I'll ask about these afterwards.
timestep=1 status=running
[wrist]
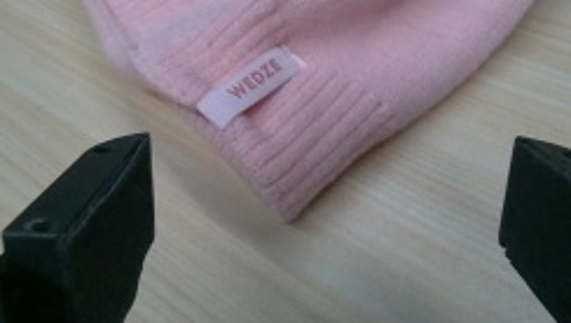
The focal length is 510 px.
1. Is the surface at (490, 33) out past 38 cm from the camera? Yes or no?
No.
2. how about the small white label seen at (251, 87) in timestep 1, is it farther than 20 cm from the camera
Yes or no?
No.
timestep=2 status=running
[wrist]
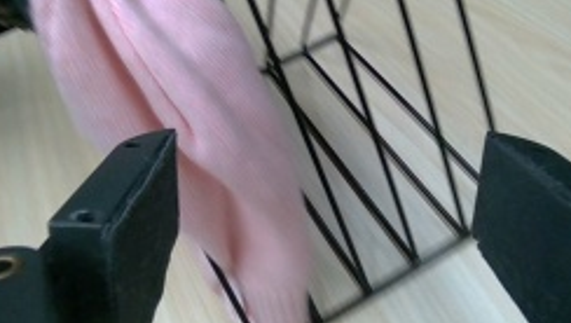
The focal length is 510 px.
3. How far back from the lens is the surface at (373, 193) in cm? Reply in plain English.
Roughly 31 cm.
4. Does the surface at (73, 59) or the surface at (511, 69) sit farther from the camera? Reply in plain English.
The surface at (511, 69) is further.
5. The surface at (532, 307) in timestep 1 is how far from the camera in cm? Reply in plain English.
The depth is 13 cm.
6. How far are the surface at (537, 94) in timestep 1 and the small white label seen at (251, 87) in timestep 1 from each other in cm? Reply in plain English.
That's roughly 9 cm.
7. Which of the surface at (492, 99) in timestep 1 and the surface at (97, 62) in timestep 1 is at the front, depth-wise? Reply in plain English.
That's the surface at (492, 99) in timestep 1.
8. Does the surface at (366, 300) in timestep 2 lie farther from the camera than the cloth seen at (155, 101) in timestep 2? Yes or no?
Yes.
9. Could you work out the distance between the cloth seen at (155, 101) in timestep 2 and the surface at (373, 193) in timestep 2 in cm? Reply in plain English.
Roughly 18 cm.
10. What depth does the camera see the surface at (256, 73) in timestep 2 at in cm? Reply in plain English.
19 cm from the camera.
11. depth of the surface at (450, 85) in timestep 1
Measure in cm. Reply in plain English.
16 cm, roughly.
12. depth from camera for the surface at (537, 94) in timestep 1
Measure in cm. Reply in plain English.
It's 16 cm away.
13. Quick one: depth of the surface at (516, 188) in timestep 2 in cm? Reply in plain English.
Close to 9 cm.
